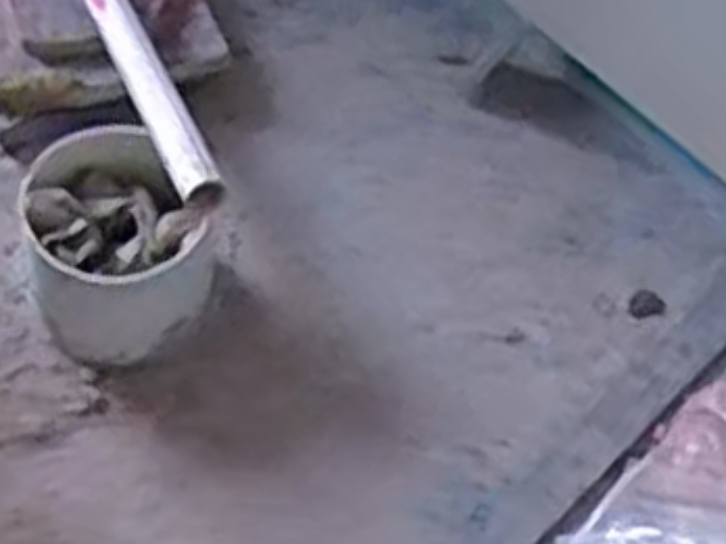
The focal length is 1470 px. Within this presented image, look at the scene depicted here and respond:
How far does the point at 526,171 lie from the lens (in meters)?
0.964

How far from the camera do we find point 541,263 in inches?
36.73

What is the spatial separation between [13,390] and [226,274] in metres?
0.146

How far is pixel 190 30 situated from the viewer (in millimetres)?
960

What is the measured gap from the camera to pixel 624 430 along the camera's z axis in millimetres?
880

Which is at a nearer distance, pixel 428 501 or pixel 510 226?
pixel 428 501

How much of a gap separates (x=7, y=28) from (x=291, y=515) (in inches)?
14.54

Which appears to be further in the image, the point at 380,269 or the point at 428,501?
the point at 380,269

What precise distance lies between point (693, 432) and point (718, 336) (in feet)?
0.407

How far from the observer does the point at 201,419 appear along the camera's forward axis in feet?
2.810

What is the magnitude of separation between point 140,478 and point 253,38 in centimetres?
32.2

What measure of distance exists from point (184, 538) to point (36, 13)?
365mm

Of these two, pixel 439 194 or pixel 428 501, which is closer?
pixel 428 501

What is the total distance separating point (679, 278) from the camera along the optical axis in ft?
3.066

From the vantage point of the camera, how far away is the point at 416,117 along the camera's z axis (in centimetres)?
99.0

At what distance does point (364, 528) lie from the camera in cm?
82.6

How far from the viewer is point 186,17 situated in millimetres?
965

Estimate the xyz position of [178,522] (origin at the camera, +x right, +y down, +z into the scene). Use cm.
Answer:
(-10.3, 13.9, 82.3)

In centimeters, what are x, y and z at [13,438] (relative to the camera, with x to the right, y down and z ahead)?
(-20.0, 9.6, 83.5)

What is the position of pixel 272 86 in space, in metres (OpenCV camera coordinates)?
(-0.060, -0.124, 0.979)

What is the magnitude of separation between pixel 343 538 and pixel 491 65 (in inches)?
14.06
